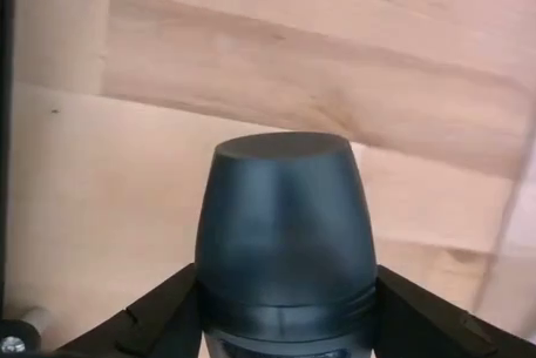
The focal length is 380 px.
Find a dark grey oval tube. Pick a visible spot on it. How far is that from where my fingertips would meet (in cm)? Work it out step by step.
Where the fingertips would meet: at (292, 280), depth ≈ 10.9 cm
Dark grey oval tube: at (285, 254), depth ≈ 8.1 cm
Ahead = object depth − fingertip depth = 8.1 − 10.9 = -2.8 cm
Right of the fingertips ≈ -0.4 cm
Down from the fingertips ≈ -1.0 cm
Straight-line distance = √(ahead² + right² + down²) = √((-2.8)² + (-0.4)² + (-1.0)²) = 3.0 cm
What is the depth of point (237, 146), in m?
0.096
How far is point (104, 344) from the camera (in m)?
0.061
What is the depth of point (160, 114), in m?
0.175
